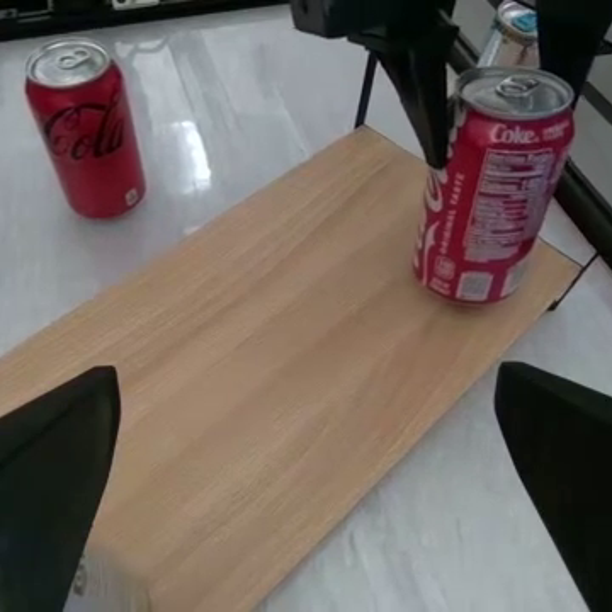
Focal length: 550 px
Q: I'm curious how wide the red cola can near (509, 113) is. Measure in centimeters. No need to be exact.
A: 6 centimeters
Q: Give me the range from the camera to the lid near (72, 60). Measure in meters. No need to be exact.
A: 0.36 meters
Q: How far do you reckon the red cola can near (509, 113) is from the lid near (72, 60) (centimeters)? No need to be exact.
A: 27 centimeters
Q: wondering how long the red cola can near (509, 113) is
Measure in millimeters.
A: 131 millimeters
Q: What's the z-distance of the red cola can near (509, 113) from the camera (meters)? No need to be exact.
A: 0.26 meters
